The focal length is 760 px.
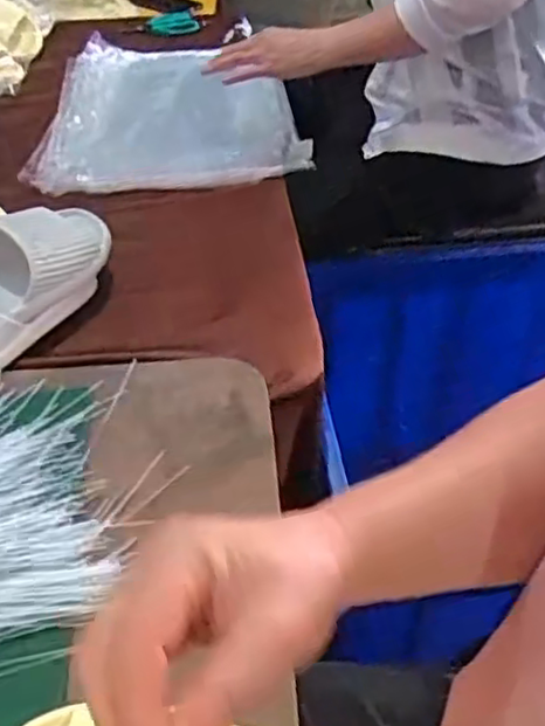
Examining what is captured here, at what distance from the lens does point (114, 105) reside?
1120mm

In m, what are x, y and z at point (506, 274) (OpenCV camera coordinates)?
(0.336, -0.129, 1.099)

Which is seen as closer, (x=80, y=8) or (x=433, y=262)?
(x=433, y=262)

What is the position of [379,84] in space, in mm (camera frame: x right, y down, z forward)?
(150, -390, 1047)

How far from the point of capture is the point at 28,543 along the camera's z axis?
1.865 feet

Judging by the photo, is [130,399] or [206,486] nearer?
[206,486]

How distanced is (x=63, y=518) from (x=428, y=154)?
0.68 meters

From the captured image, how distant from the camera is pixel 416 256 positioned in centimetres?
106.6

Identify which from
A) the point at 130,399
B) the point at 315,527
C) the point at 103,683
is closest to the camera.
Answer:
the point at 103,683

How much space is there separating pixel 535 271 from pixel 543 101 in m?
0.24

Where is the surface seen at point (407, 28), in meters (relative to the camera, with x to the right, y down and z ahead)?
(0.173, -0.429, 0.955)

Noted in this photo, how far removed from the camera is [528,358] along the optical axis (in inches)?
45.56

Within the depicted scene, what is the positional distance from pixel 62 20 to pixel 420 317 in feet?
2.79

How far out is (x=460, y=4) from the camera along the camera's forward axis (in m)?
0.86

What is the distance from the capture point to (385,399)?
3.692 ft

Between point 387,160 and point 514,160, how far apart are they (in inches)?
7.36

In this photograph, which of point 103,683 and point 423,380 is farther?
point 423,380

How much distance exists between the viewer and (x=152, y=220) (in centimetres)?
93.7

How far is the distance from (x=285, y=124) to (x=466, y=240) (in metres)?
0.30

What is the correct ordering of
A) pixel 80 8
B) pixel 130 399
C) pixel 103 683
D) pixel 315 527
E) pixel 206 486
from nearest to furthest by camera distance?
pixel 103 683 < pixel 315 527 < pixel 206 486 < pixel 130 399 < pixel 80 8

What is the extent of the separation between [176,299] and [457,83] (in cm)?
47.8

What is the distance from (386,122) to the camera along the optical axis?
1037 mm

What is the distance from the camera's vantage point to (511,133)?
1.01 m
